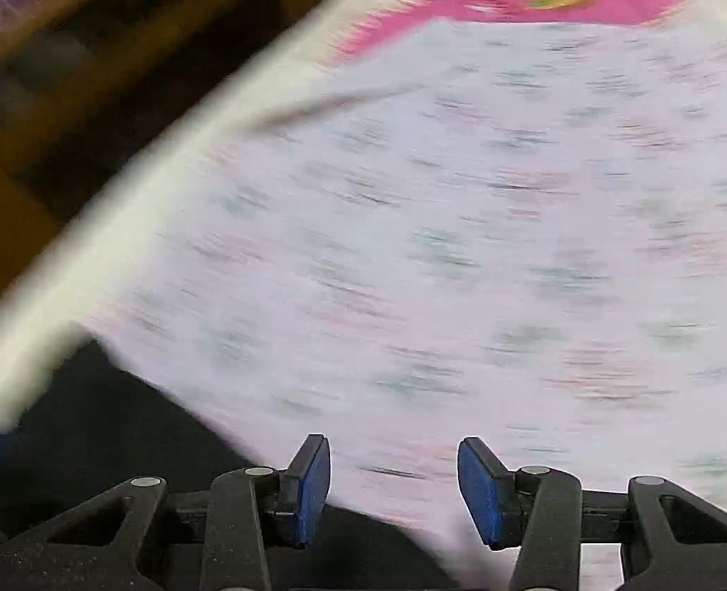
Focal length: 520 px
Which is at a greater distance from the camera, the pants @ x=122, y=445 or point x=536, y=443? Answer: the pants @ x=122, y=445
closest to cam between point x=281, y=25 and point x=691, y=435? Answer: point x=691, y=435
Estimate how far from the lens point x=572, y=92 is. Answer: approx. 391 mm
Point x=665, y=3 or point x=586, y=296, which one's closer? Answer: point x=586, y=296
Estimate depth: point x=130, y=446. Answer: approx. 286 mm
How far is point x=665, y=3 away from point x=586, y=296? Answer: approx. 395 mm
